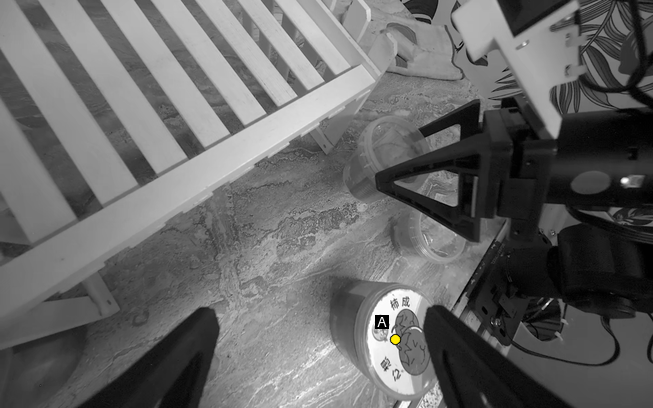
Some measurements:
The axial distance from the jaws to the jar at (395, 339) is 5.9 cm.
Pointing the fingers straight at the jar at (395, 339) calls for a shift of 6.4 cm to the right and 10.7 cm down.
